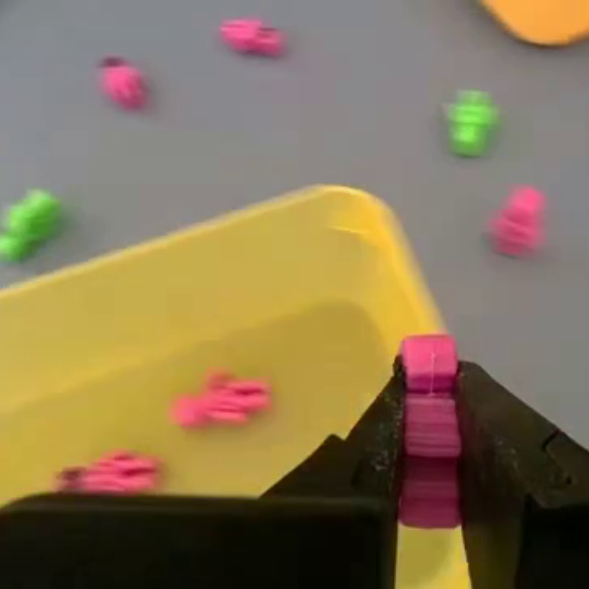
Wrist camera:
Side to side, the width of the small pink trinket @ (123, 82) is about 21 millimetres.
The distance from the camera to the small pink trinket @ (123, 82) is 274 millimetres.
